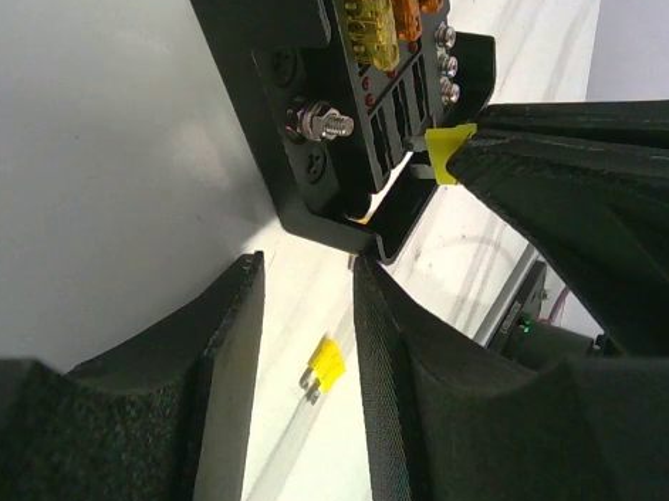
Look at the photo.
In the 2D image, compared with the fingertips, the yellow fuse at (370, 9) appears higher.
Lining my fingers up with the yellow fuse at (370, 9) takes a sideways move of 1.9 centimetres right.
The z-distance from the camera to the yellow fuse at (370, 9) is 11.7 centimetres.
